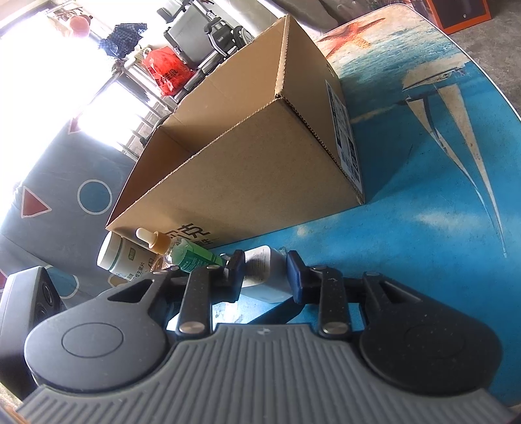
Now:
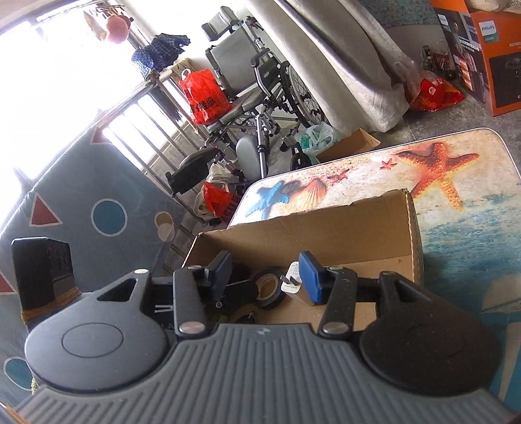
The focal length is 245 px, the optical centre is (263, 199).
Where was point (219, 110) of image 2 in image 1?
[182, 78]
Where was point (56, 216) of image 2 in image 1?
[45, 204]
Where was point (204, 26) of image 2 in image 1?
[158, 11]
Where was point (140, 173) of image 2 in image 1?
[119, 153]
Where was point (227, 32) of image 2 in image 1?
[181, 12]
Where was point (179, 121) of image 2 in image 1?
[149, 102]
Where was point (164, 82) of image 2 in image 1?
[130, 69]
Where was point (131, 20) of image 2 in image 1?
[90, 17]
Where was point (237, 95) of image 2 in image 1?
[198, 67]
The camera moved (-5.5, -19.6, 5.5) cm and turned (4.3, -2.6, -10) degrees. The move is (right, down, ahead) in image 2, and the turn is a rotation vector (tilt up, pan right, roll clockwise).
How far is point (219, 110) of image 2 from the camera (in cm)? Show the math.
Same point in image 1: (182, 78)
Lens distortion: too large to triangulate
Estimated depth ≈ 134.1 cm
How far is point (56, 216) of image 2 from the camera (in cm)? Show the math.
Same point in image 1: (45, 204)
Lens distortion: too large to triangulate
Estimated depth ≈ 95.1 cm
